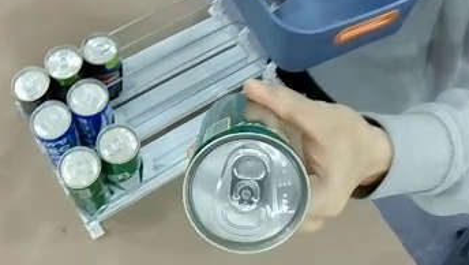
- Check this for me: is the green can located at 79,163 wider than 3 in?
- No
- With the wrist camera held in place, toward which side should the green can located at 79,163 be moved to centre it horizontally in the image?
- Right
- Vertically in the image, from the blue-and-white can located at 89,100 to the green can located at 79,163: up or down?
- Down
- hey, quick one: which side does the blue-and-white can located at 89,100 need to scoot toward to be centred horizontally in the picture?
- Right
